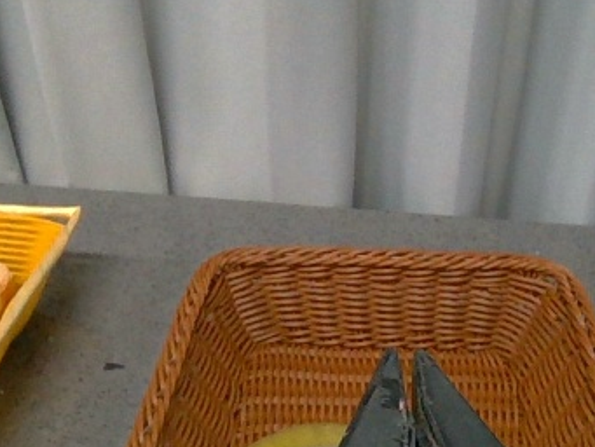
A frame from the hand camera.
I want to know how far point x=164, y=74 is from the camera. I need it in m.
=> 0.601
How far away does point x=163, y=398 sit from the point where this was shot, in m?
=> 0.361
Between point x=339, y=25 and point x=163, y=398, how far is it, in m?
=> 0.320
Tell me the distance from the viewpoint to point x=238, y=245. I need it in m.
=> 0.583
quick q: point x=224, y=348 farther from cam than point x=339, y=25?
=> No.
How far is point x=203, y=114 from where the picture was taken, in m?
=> 0.608
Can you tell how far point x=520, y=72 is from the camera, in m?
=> 0.583
